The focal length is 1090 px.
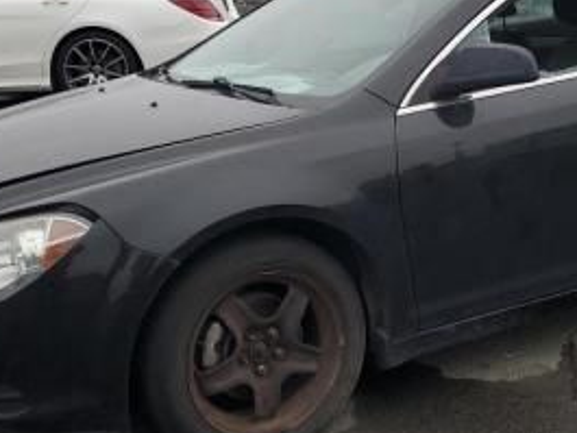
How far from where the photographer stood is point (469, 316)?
3502 mm

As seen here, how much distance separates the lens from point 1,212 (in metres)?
3.04

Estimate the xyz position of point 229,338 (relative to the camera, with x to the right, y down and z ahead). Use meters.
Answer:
(-0.17, 0.36, 3.23)

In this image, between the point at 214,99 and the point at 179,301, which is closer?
the point at 179,301

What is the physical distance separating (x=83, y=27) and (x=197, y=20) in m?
0.95

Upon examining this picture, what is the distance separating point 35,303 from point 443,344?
128 centimetres

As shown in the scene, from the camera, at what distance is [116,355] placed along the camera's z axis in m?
3.02

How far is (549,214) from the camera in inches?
139

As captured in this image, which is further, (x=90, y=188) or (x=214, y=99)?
(x=214, y=99)

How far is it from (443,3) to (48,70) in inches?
254

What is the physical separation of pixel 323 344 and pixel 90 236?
795 millimetres

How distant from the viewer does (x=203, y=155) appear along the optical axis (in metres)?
3.16

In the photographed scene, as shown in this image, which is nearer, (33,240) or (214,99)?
(33,240)

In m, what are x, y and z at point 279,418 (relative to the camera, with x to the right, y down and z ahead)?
(-0.02, 0.61, 3.32)

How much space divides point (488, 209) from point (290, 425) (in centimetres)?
91

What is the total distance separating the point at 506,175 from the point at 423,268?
1.36 ft

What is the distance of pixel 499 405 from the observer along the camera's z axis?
3561mm

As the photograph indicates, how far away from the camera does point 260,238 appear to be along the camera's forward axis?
316cm

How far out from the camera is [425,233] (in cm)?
335

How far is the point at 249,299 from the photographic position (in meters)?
3.23

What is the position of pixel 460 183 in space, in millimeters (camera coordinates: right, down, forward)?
(541, -103, 3382)
